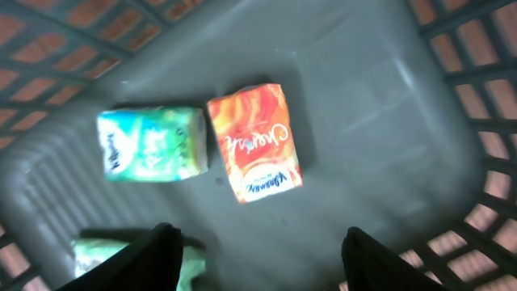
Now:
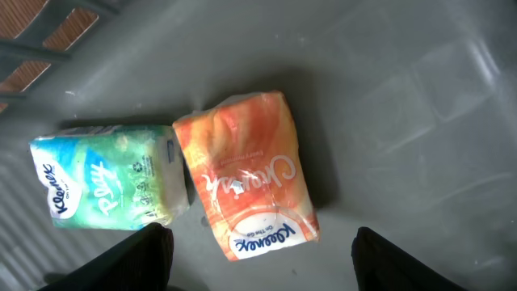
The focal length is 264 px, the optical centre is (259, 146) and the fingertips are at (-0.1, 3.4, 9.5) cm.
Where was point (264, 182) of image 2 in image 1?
[267, 142]
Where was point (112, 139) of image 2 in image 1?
[162, 112]
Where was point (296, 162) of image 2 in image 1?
[288, 128]
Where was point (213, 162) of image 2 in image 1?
[234, 128]
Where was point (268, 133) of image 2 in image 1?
[271, 109]
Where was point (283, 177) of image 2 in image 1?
[280, 139]
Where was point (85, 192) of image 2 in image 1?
[136, 152]
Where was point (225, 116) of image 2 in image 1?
[243, 97]
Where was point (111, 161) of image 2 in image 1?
[161, 127]
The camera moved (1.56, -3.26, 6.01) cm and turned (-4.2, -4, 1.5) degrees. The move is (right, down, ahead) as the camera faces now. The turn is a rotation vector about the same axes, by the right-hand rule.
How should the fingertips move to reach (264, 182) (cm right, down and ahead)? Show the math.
In image 1: (267, 142)
Lens distortion: small
Without the rotation = (267, 142) rotated by (4.2, 4, -1.5) degrees = (285, 122)
Parallax in y = 122 − 182 = -60 px
Pixels from centre = 122 − 146 = -24 px
Depth = (focal length × move down − pixels from centre × move ahead) ÷ parallax = (264 × (-3.26) − (-24) × 6.01) ÷ (-60) = (-860.64 − (-144.24)) ÷ (-60) = -716.4 ÷ (-60) = 11.9 cm
Right of the camera = (x − centre x) × depth ÷ focal length = (264 − 259) × 11.9 ÷ 264 = 0.2 cm
Down from the camera = (y − centre y) × depth ÷ focal length = (182 − 146) × 11.9 ÷ 264 = 1.6 cm
From the fingertips = (right, down, depth) − fingertips = (0.2, 1.6, 11.9) − (-0.1, 3.4, 9.5) = (0.3, -1.8, 2.4) cm
Between the fingers? no
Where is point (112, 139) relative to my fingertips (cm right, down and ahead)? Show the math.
In image 1: (162, 112)
Lens distortion: small
Without the rotation = (162, 112) rotated by (4.2, 4, -1.5) degrees = (180, 95)
Parallax in x = 180 − 112 = 68 px
Pixels from centre = 180 − 259 = -79 px
Depth = (focal length × move right − pixels from centre × move ahead) ÷ parallax = (264 × 1.56 − (-79) × 6.01) ÷ 68 = (411.84 − (-474.79)) ÷ 68 = 886.63 ÷ 68 = 13.0 cm
Right of the camera = (x − centre x) × depth ÷ focal length = (112 − 259) × 13.0 ÷ 264 = -7.2 cm
Down from the camera = (y − centre y) × depth ÷ focal length = (139 − 146) × 13.0 ÷ 264 = -0.3 cm
From the fingertips = (right, down, depth) − fingertips = (-7.2, -0.3, 13.0) − (-0.1, 3.4, 9.5) = (-7.1, -3.7, 3.5) cm
Between the fingers? no
